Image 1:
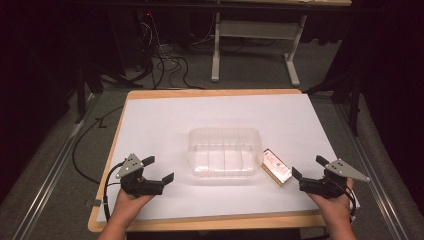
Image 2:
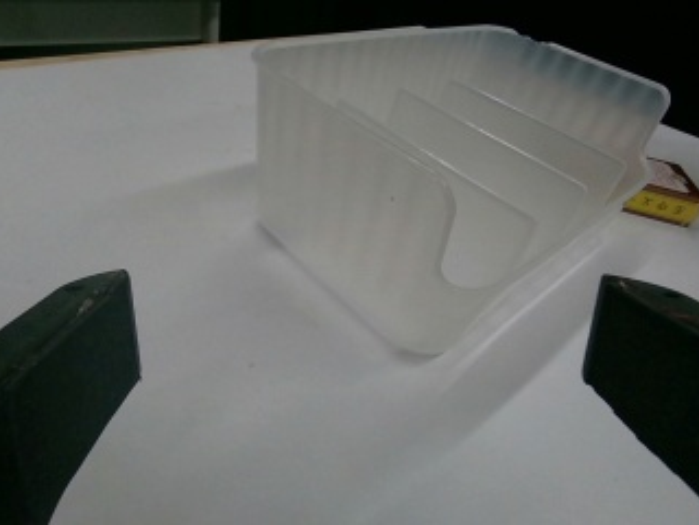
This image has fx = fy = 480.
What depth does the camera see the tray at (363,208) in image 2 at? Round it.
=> approx. 20 centimetres
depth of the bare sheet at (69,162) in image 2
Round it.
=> approx. 28 centimetres
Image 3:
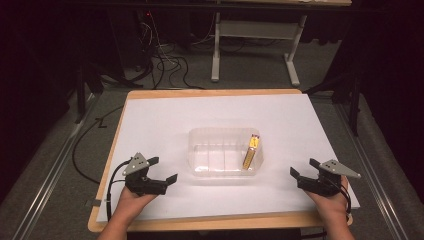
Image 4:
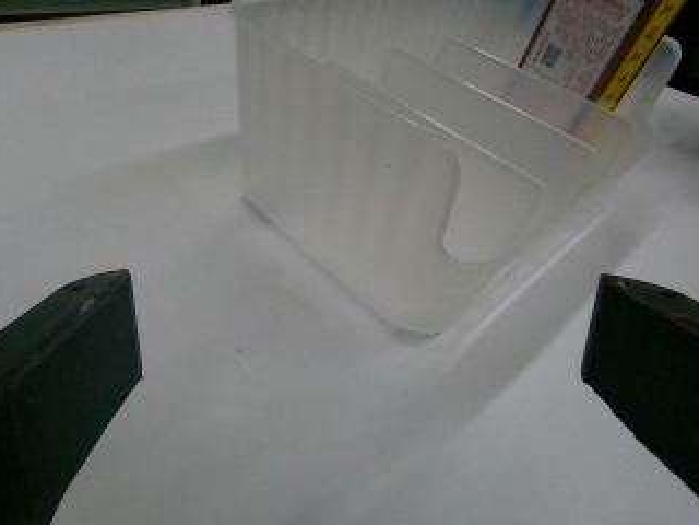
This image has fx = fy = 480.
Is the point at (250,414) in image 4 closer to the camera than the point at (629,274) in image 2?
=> yes
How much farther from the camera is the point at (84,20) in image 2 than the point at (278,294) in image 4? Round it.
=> 116 centimetres
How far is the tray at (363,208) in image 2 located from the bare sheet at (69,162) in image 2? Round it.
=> approx. 21 centimetres
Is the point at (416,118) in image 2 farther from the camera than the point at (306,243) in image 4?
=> yes
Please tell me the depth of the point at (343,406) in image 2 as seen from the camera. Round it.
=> approx. 19 centimetres
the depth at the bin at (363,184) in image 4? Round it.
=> approx. 18 centimetres
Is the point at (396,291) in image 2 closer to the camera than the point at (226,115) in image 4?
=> yes
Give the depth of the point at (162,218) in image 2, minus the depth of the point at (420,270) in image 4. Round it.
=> 8 centimetres
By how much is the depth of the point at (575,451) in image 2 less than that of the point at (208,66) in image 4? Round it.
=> 16 centimetres
